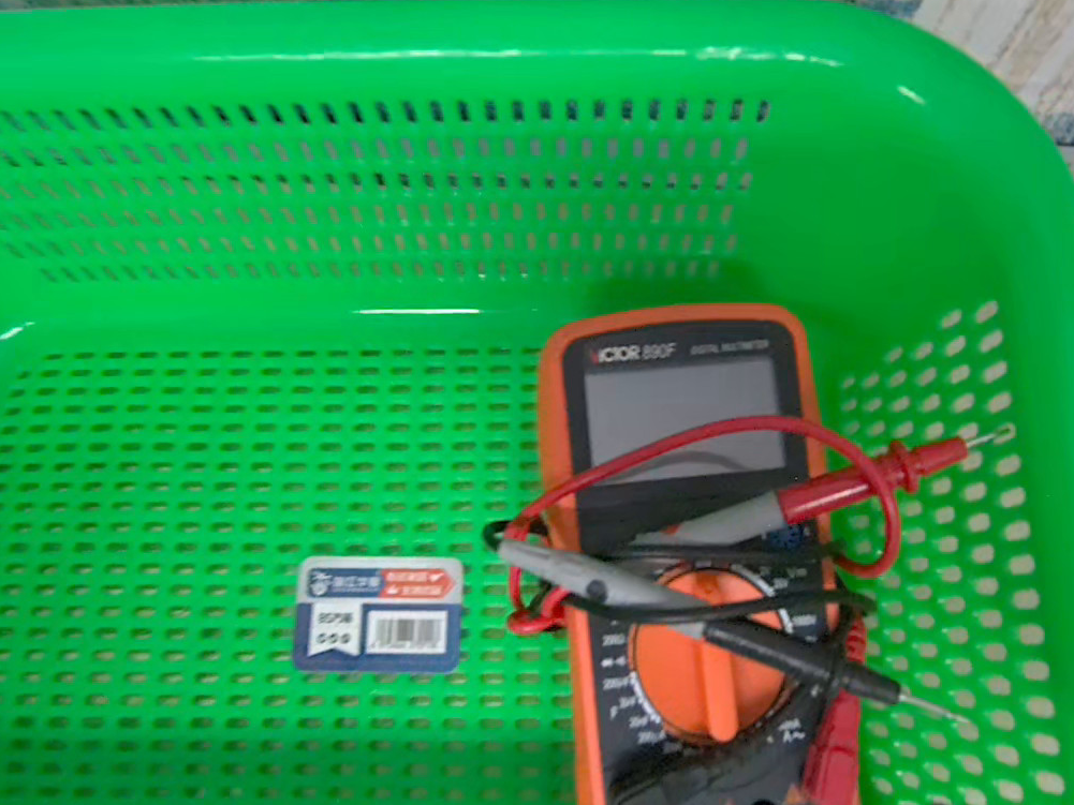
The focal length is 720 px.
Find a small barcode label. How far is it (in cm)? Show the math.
Pixel: (382, 626)
Opposite edges: (296, 615), (462, 615)
Span in the image = 462 - 296 = 166 px
Actual span ≈ 5.6 cm
Distance = focal length · actual span / span in the image = 720 · 5.6 / 166 = 24.3 cm
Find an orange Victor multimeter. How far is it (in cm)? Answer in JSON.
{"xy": [712, 702], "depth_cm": 19.3}
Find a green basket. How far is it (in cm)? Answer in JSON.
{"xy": [332, 43], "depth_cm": 18.2}
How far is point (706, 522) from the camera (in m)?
0.188
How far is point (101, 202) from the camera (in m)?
0.223
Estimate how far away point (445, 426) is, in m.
0.256
